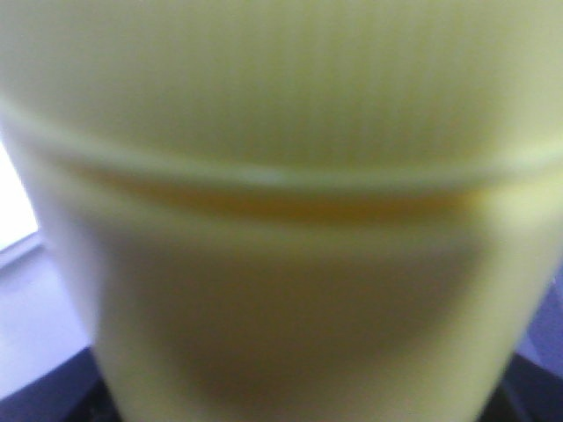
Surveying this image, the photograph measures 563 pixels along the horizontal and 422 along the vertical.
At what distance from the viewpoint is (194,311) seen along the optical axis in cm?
8.3

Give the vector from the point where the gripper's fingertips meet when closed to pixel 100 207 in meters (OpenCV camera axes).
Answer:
(-0.057, -0.030, 0.016)

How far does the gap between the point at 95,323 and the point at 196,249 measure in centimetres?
3.2

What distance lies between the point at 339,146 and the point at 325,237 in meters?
0.188

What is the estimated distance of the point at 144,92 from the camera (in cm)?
27.1

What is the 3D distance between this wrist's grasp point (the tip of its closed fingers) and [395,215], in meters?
0.056

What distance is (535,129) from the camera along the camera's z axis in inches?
8.23

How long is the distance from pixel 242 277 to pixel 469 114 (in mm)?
148

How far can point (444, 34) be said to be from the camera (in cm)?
25.5

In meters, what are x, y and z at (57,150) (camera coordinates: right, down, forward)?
(-0.095, -0.022, 0.188)

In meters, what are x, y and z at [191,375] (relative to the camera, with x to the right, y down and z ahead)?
(-0.015, 0.030, 0.074)

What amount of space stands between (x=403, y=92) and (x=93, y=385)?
0.277m

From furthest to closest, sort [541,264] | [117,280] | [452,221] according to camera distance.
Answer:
[541,264] → [452,221] → [117,280]

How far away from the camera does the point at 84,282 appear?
0.091 m

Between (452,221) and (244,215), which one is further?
(452,221)

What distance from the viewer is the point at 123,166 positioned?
25.6cm

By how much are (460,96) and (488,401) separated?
150 mm

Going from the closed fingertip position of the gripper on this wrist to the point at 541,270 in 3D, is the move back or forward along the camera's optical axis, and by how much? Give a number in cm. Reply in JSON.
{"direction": "forward", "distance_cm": 6.9}

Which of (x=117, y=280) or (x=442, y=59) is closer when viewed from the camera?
(x=117, y=280)

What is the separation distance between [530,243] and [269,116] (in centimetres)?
16.7

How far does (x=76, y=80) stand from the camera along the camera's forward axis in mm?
263

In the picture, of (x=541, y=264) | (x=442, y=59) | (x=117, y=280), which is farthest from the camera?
(x=442, y=59)

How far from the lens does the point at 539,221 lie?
20.3cm

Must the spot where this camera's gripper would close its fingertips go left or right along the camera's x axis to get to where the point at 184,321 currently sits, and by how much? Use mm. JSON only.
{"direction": "left", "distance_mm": 20}

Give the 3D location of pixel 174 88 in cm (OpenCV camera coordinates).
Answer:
(-6.6, -7.1, 27.5)

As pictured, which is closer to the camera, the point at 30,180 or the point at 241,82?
the point at 30,180

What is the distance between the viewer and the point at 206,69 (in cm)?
28.0
